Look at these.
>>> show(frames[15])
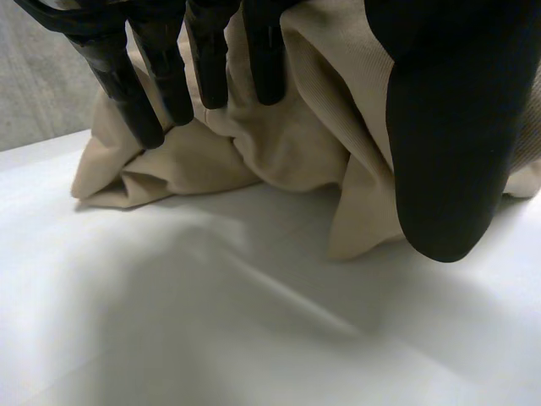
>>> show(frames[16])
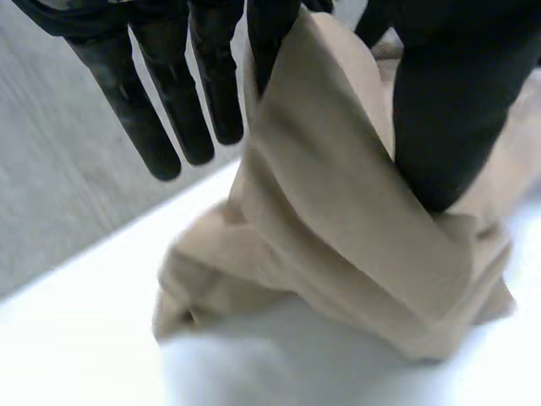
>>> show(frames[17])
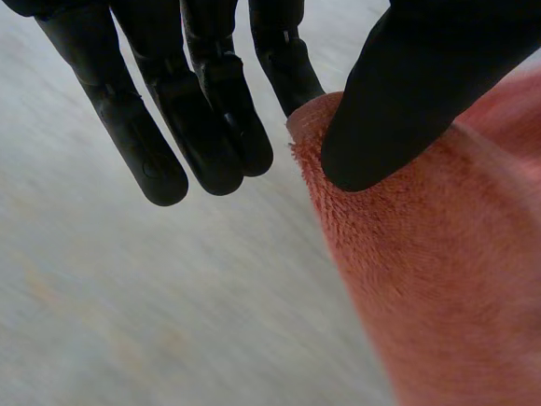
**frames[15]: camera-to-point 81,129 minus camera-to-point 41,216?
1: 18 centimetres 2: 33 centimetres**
2

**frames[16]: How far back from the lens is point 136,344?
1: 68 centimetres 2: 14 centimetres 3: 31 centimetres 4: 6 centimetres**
3

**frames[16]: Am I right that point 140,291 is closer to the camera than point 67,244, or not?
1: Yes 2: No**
1

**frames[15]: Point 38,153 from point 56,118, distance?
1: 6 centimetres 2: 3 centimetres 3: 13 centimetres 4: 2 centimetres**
3

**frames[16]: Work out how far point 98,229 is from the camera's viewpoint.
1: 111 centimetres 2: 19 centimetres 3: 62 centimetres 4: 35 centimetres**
3

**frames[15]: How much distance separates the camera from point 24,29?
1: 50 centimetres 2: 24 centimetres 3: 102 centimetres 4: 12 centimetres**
1

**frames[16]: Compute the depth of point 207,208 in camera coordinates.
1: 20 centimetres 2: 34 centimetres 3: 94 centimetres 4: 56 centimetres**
4

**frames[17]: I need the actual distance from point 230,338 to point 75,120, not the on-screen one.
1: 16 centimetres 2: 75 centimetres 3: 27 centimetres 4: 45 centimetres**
4

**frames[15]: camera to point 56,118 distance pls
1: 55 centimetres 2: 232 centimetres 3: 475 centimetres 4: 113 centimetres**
1

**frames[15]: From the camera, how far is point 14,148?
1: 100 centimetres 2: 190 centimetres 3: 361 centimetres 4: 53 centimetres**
4

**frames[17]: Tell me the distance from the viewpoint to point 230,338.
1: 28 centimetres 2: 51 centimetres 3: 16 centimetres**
2

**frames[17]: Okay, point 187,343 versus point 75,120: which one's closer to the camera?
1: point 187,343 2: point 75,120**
1

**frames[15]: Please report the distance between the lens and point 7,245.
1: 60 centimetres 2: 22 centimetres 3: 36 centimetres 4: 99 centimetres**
2

